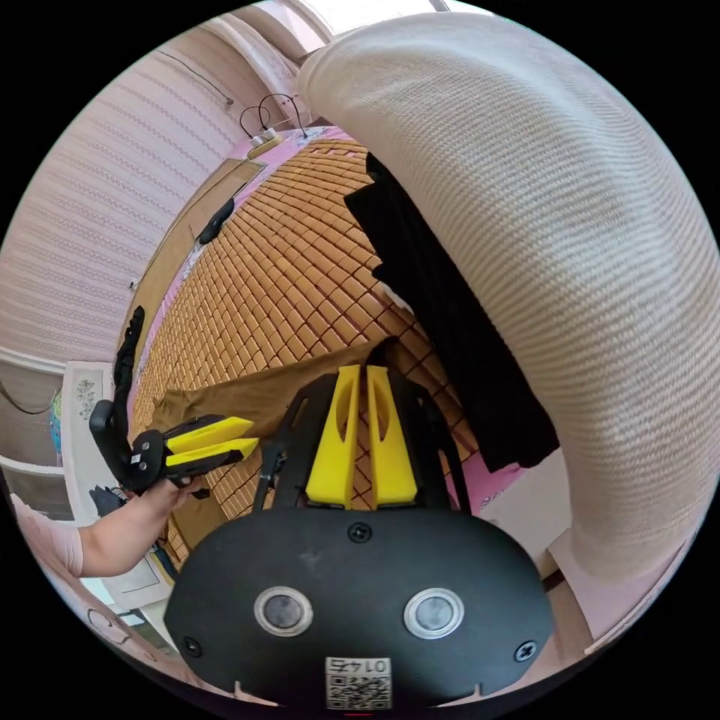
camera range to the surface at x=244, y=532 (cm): 4.1
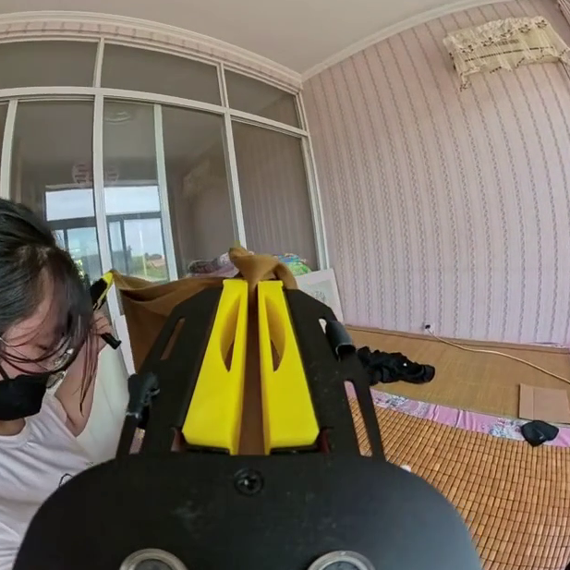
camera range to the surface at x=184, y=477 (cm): 4.3
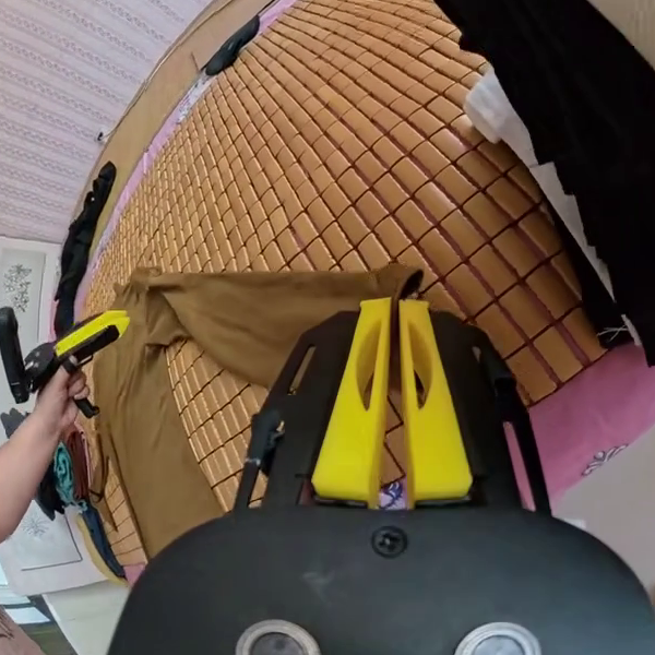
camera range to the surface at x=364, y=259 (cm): 26.7
